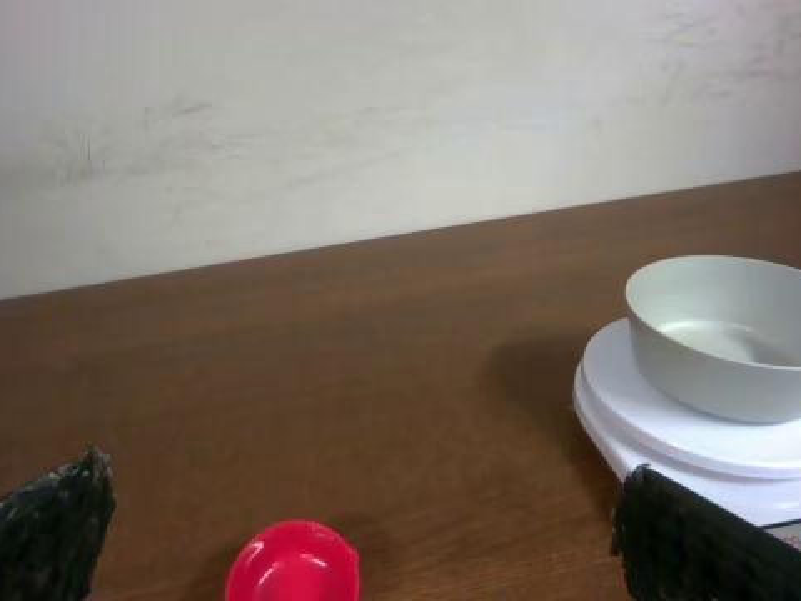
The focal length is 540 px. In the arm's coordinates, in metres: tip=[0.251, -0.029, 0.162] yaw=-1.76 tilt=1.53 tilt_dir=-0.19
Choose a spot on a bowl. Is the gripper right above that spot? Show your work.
Bowl: at (756, 336)
Spot straight below the gripper: below the image
Error right in the image ≈ 0.227 m
Error up in the image ≈ 0.214 m
Image right, in the arm's axes = (cos(yaw), sin(yaw)) = (cos(-1.76), sin(-1.76)) = (-0.188, -0.982)
Image up, in the arm's axes = (-sin(yaw), cos(yaw)) = (0.982, -0.188)
Move = error right * image right + error up * image up = 0.227 * (-0.188, -0.982) + 0.214 * (0.982, -0.188) = (0.167, -0.263) m
Goal = tip + move = (0.251, -0.029) + (0.167, -0.263) = (0.418, -0.292) m
Length of the move = sqrt(0.167^2 + (-0.263)^2) = 0.312 m
Lined up (within 0.02 m)? 0.312 >= 0.02, so no
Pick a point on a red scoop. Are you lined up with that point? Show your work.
Red scoop: at (296, 565)
Spot straight below the gripper: below the image
Error right in the image ≈ -0.052 m
Error up in the image ≈ 0.098 m
Image right, in the arm's axes = (cos(yaw), sin(yaw)) = (cos(-1.76), sin(-1.76)) = (-0.188, -0.982)
Image up, in the arm's axes = (-sin(yaw), cos(yaw)) = (0.982, -0.188)
Move = error right * image right + error up * image up = -0.052 * (-0.188, -0.982) + 0.098 * (0.982, -0.188) = (0.106, 0.033) m
Goal = tip + move = (0.251, -0.029) + (0.106, 0.033) = (0.357, 0.004) m
Length of the move = sqrt(0.106^2 + 0.033^2) = 0.111 m
Lined up (within 0.02 m)? 0.111 >= 0.02, so no
